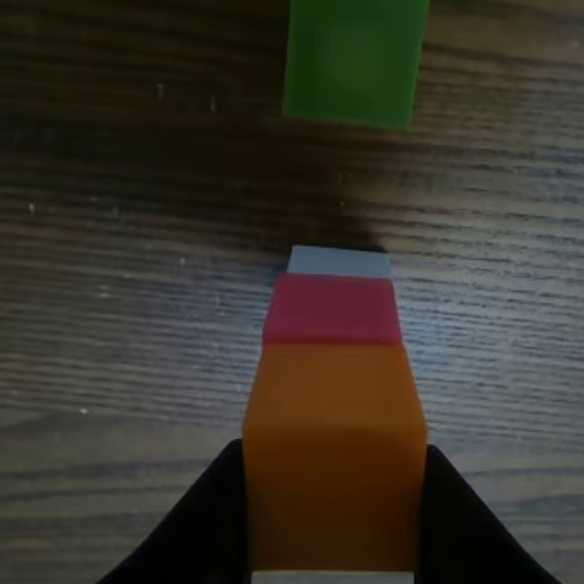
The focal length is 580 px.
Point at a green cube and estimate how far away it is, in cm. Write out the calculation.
Location: (360, 20)
Opposite edges: (288, 45), (418, 61)
Span in pixels = √((418 − 288)² + (61 − 45)²) = 131 px
Real span ≈ 2.5 cm
Depth = focal length × real span / span in pixels = 580 × 2.5 / 131 = 11.1 cm
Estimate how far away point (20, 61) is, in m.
0.137
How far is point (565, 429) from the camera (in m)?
0.172
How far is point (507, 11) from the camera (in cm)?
13.0
